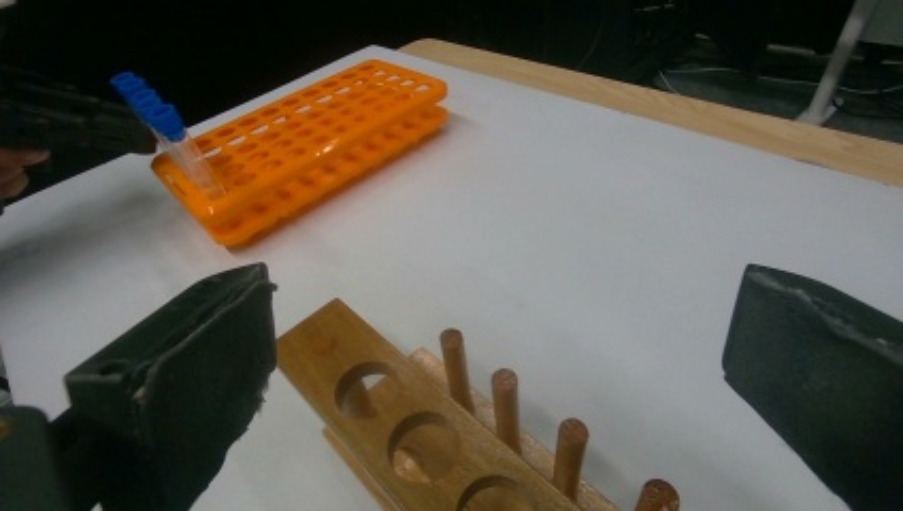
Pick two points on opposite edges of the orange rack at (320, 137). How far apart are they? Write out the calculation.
Real size ≈ 24.1 cm
Edge pixels: (187, 209), (442, 81)
Apparent size = √((442 − 187)² + (209 − 81)²) = 285 px
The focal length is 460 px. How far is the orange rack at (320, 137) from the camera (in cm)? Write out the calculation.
Depth = focal length × real size ÷ apparent size = 460 × 24.1 ÷ 285 = 38.9 cm
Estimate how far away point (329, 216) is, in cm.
37.8
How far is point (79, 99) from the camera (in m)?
0.35
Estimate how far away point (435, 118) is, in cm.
43.5
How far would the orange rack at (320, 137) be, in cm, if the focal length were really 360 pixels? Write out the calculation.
Depth = focal length × real size ÷ apparent size = 360 × 24.1 ÷ 285 = 30.4 cm
